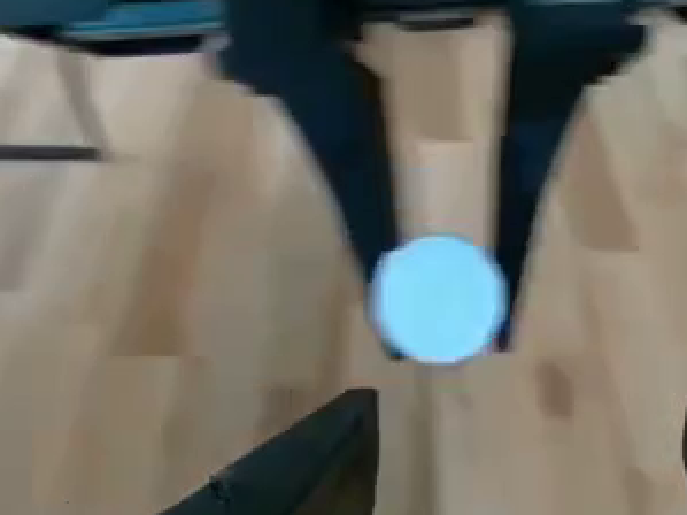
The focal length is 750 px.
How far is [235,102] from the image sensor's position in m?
0.544

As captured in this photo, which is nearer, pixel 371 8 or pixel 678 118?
pixel 371 8

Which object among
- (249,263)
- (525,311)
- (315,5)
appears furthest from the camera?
(249,263)

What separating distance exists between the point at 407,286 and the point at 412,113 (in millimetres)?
394

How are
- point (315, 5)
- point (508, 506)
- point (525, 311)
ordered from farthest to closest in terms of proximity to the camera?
point (525, 311), point (508, 506), point (315, 5)

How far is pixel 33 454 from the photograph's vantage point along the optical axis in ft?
1.216

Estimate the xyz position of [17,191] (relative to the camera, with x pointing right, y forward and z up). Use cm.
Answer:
(-19.2, 49.0, 3.8)

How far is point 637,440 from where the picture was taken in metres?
0.354

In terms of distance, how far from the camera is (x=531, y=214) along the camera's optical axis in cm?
16.7

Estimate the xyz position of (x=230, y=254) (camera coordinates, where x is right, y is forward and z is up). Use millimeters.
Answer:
(-63, 450, 1)

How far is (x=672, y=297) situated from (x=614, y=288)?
1.36 inches

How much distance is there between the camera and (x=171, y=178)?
493 millimetres

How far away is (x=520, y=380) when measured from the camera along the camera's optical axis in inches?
15.04

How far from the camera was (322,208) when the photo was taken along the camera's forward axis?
18.58 inches

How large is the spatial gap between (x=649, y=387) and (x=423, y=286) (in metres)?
0.271

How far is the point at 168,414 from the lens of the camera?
0.381m

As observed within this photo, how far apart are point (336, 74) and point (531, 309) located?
0.281 metres

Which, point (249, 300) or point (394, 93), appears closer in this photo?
point (249, 300)

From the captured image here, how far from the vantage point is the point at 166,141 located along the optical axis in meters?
0.517

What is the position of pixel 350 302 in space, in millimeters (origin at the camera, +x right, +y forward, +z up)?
(5, 422, -25)

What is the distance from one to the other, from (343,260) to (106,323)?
130mm

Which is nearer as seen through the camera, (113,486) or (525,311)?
(113,486)

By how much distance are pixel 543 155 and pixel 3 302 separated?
350 millimetres
